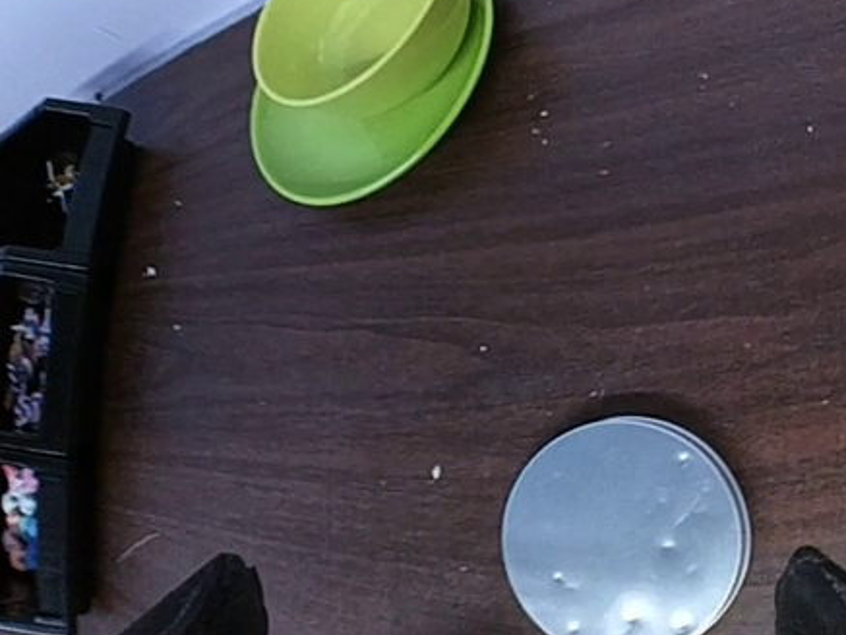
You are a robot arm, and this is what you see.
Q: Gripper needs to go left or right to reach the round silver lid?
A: right
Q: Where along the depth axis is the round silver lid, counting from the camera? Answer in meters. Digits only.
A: 0.200
